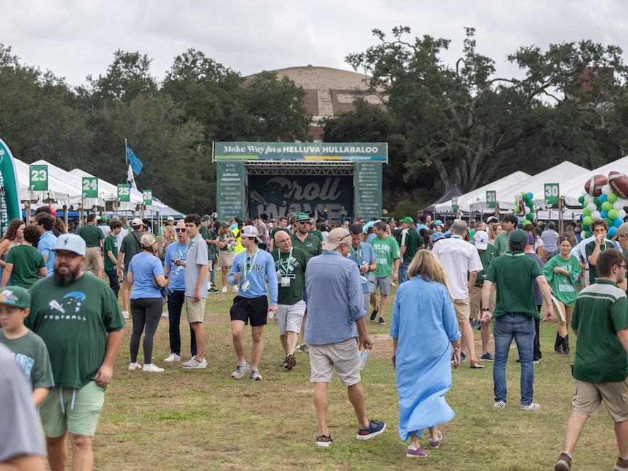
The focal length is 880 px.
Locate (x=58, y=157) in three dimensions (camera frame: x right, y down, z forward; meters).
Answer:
(-16.19, -4.92, 55.53)

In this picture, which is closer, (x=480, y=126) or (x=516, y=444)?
(x=516, y=444)

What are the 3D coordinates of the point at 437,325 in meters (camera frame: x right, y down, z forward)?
(0.93, 0.68, 6.57)

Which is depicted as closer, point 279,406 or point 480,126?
point 279,406

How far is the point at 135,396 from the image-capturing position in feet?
29.7

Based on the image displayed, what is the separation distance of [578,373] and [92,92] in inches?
2935

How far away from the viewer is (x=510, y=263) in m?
8.24

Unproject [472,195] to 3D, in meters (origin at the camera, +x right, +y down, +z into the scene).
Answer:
(6.47, -1.64, 35.61)

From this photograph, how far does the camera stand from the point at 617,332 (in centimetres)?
593

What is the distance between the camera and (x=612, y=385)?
6.00 meters

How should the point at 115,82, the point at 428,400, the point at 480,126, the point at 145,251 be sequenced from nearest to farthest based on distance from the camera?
the point at 428,400 < the point at 145,251 < the point at 480,126 < the point at 115,82

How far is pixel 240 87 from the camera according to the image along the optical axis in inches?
2893

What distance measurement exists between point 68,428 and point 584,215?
493 inches

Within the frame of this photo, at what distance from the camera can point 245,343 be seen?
13219 mm

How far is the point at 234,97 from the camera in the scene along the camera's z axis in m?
71.0

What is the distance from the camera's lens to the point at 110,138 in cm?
5776

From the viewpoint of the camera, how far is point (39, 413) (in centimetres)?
497

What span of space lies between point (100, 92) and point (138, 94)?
1204 cm

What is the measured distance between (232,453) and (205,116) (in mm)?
63444

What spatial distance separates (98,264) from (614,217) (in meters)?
9.15

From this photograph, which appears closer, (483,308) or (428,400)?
(428,400)

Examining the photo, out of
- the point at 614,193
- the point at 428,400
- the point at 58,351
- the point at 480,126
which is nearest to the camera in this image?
the point at 58,351

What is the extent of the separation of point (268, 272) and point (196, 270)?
3.53 feet
